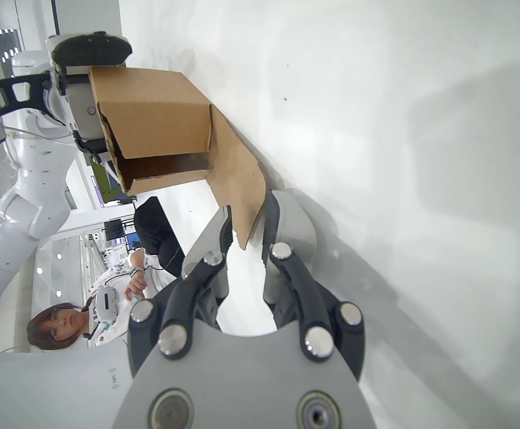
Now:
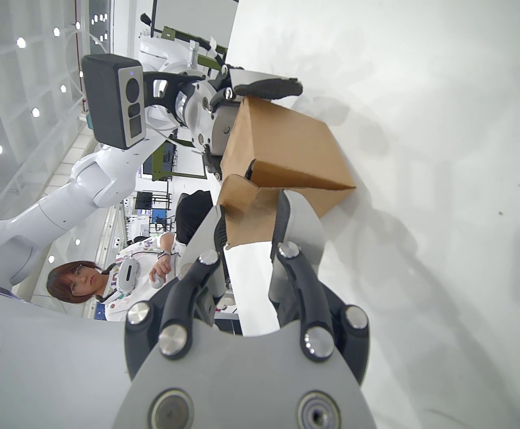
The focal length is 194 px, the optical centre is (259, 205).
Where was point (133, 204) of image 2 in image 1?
[104, 236]
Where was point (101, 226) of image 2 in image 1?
[78, 270]
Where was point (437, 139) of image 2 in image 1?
[241, 43]
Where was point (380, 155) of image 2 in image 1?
[220, 82]
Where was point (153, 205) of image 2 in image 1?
[126, 231]
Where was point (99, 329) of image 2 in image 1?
[75, 357]
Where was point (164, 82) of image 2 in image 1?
[25, 84]
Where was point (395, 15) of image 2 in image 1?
out of view
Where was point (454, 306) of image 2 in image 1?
[294, 192]
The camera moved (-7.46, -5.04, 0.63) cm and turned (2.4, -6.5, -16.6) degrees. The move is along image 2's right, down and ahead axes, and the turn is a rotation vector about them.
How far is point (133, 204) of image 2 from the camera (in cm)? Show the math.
Same point in image 1: (104, 236)
Lens distortion: too large to triangulate
Estimated depth ≈ 569.2 cm
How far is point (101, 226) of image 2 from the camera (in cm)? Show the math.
Same point in image 1: (78, 270)
Lens distortion: too large to triangulate
Estimated depth ≈ 533.2 cm
